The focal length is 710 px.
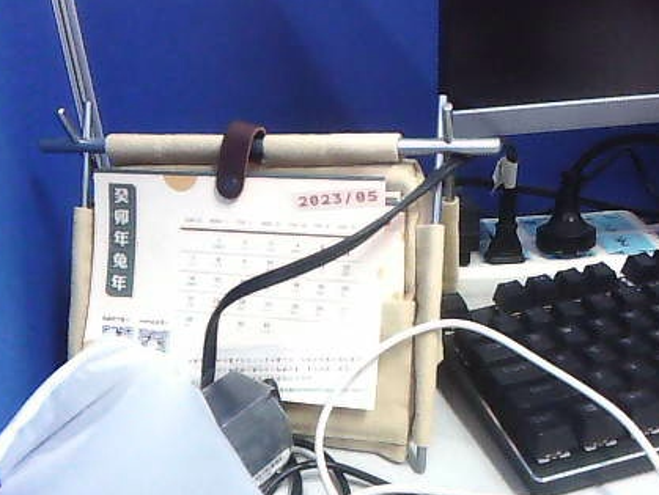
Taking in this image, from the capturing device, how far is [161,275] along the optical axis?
1.227 ft

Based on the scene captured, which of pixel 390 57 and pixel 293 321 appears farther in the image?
pixel 390 57

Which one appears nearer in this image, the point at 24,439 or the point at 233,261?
the point at 24,439

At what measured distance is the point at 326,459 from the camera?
345mm

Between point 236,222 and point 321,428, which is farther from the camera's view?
point 236,222

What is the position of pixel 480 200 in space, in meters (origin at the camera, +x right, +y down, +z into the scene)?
(0.111, -0.035, 0.526)

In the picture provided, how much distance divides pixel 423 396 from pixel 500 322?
0.074m

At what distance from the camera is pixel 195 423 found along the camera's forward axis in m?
0.295

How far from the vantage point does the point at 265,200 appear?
1.174ft

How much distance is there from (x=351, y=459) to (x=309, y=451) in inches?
0.86

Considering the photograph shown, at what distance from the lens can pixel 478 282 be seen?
0.458 meters

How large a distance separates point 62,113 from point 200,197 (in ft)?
0.341

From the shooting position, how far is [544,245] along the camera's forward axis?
0.481m

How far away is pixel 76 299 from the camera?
15.26 inches

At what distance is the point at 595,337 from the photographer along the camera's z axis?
1.225 feet

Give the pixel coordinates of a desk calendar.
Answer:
(242, 277)

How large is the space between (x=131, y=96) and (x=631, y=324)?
0.379m

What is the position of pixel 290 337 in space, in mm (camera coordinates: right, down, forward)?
(-20, 45, 353)
